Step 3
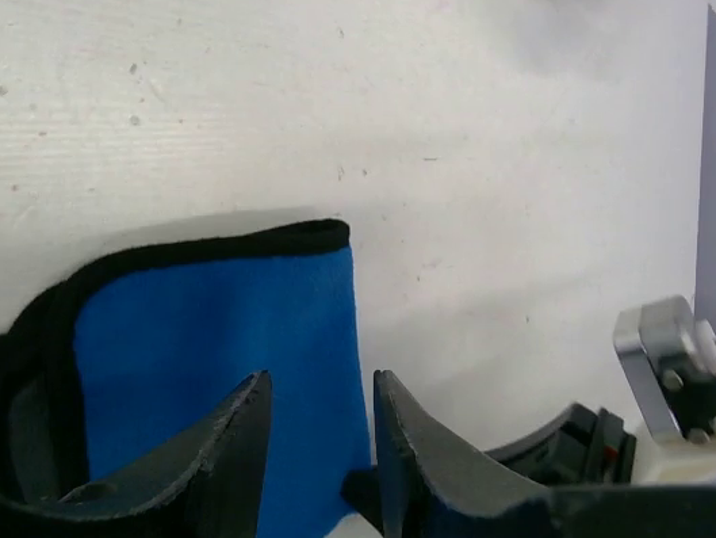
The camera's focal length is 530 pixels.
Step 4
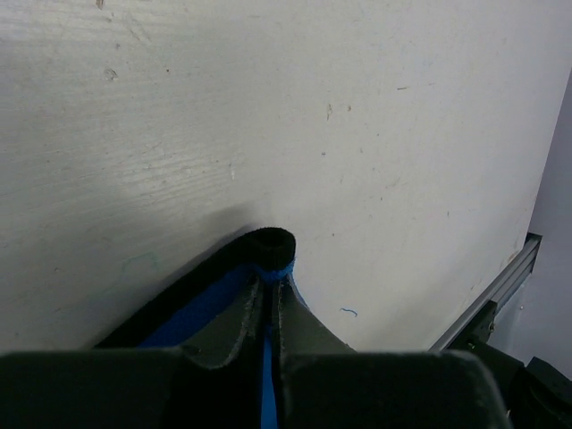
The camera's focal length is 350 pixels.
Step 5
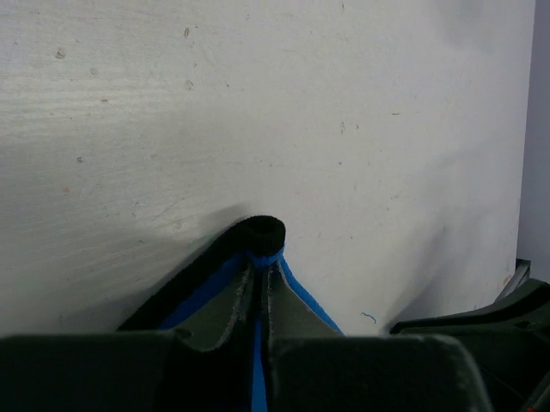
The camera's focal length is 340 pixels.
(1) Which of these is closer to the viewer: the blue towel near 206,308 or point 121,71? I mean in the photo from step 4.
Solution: Point 121,71
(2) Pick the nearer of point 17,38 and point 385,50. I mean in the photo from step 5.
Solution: Point 17,38
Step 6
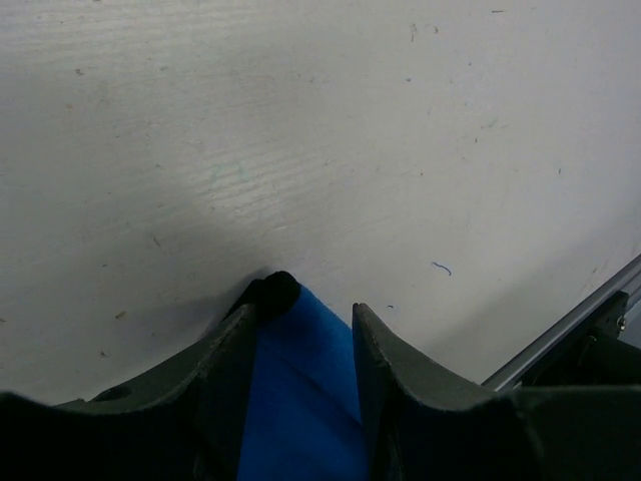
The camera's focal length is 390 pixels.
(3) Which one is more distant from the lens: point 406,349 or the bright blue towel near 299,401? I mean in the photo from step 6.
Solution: The bright blue towel near 299,401
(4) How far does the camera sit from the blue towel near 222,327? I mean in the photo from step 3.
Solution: 21.1 cm
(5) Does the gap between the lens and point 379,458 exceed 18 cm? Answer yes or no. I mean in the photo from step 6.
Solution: No
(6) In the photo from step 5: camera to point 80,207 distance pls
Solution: 10.6 cm
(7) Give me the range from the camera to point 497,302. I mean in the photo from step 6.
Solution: 30.0 cm
